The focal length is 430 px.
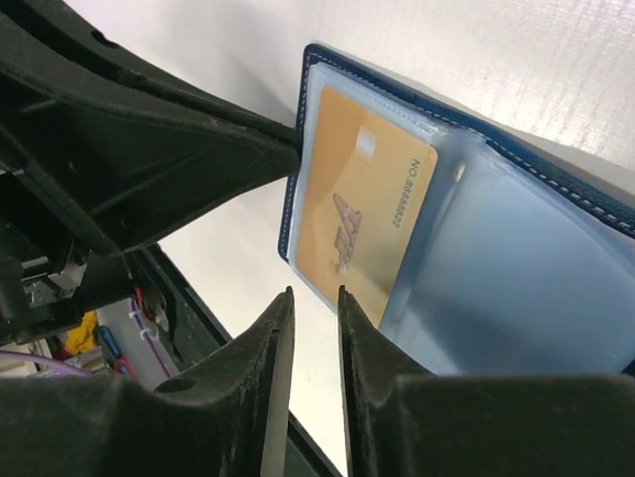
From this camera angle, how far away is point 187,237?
342mm

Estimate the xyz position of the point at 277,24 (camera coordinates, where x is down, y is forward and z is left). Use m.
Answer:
(-0.089, 0.181, 0.017)

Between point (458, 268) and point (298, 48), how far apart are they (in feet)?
0.360

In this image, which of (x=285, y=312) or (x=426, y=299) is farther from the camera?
(x=426, y=299)

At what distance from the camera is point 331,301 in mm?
188

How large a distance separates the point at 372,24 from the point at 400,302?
95 mm

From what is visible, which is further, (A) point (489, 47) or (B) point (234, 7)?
(B) point (234, 7)

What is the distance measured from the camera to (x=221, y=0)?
0.209 m

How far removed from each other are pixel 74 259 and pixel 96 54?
76 millimetres

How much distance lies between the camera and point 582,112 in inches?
3.97

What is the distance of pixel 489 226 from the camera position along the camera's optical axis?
0.116 metres

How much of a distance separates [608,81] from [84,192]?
16.1 cm

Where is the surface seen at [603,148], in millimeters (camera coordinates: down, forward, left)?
(-21, 99, -68)

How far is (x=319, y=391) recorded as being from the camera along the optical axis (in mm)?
248

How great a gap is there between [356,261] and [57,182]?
10.7cm

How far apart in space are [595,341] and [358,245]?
0.085m

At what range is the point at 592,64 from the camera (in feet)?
0.316

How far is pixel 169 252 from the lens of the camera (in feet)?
1.277

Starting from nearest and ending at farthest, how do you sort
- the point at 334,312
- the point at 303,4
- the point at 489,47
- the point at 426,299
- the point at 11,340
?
the point at 489,47
the point at 426,299
the point at 303,4
the point at 334,312
the point at 11,340

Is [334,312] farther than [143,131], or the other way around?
[334,312]

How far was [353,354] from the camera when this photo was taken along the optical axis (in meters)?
0.091

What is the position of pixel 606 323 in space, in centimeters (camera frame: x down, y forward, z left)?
(2.0, 9.5, -6.6)

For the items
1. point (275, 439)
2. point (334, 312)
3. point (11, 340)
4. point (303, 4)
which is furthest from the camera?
point (11, 340)
